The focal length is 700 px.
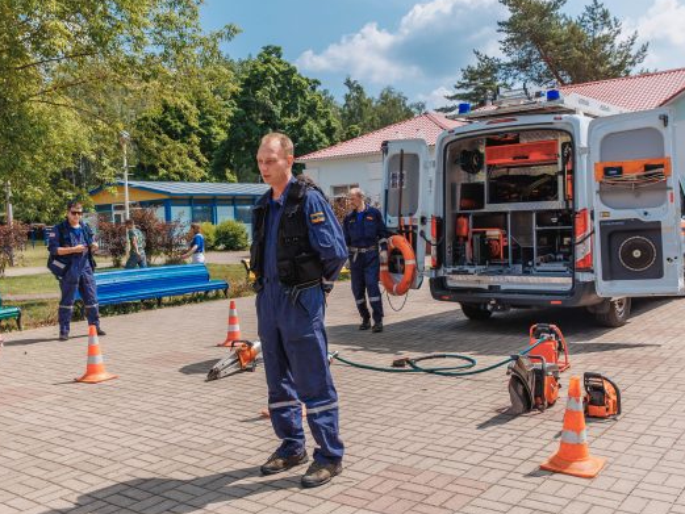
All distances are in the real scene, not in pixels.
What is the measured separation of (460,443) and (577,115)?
5.26 meters

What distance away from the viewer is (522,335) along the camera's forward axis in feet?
30.2

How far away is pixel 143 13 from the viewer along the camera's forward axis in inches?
570

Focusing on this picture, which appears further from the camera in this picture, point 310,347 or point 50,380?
point 50,380

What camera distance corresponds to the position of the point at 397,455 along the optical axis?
16.0 feet

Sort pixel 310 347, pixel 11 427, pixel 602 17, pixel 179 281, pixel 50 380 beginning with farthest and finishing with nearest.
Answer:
1. pixel 602 17
2. pixel 179 281
3. pixel 50 380
4. pixel 11 427
5. pixel 310 347

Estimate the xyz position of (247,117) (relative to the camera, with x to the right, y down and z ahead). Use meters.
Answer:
(-7.25, -10.68, 53.62)

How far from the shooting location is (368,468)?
4.65 m

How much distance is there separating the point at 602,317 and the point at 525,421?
4218 mm

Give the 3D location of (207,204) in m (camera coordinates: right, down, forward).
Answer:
(-8.30, -3.23, 42.94)

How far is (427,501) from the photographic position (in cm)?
407

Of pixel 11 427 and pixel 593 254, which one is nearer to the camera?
pixel 11 427

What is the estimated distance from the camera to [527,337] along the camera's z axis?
9.11 m

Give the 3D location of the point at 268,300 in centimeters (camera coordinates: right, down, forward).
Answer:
(-47, 28, 446)

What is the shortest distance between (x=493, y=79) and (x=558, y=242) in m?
39.2

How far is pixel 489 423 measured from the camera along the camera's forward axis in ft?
18.1

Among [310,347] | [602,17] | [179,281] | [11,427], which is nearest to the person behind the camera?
[310,347]

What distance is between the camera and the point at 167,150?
1814 cm

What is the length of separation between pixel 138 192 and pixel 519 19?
2521 centimetres

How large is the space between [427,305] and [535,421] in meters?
7.21

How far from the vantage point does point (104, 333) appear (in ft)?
35.7

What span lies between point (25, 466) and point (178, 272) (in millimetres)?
9514

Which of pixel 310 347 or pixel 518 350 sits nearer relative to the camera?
pixel 310 347
